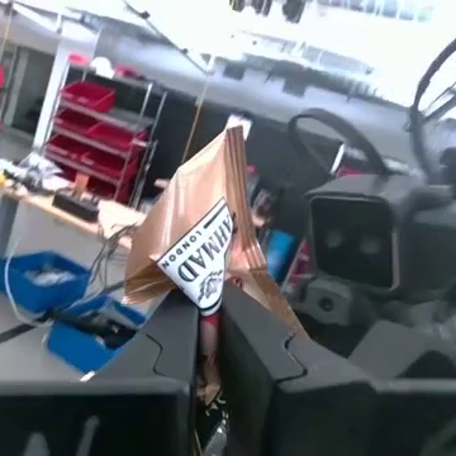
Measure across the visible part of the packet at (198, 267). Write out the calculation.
Physical size ≈ 3.7 cm
Edge pixels: (124, 290), (260, 249)
Size in pixels = sqrt((260 - 124)^2 + (290 - 249)^2) = 142 px
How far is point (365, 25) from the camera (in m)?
3.746
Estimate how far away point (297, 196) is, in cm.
455.9
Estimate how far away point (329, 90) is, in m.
4.472
